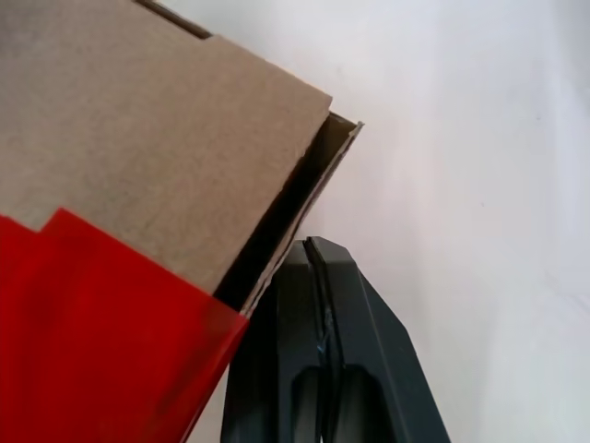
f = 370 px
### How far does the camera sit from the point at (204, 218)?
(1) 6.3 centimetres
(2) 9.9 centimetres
1

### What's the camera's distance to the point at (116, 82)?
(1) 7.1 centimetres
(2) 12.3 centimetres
1

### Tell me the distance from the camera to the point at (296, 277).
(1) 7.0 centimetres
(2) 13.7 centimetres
1

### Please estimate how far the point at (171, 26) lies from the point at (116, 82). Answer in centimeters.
1.8 centimetres.

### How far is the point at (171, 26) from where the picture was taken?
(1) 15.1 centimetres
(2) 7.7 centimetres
2

